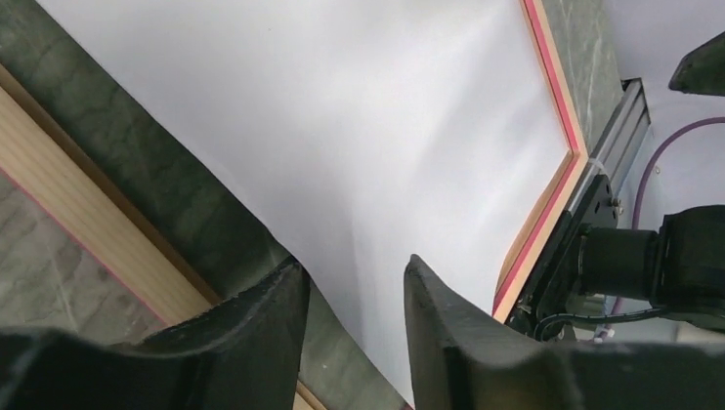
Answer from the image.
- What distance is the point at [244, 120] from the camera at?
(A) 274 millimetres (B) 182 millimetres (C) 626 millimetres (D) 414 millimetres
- B
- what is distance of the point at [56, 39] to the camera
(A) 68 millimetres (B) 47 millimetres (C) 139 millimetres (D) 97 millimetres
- C
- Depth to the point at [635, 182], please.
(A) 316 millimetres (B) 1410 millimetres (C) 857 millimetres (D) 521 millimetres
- D
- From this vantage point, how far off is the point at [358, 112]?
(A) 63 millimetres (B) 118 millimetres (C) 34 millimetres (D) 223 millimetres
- D
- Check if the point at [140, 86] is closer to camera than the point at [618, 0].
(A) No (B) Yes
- B
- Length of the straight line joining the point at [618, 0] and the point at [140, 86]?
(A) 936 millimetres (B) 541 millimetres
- B
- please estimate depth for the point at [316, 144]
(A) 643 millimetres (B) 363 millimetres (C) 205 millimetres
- C
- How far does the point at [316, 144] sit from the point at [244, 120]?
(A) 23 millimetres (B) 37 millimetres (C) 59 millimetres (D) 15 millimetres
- B
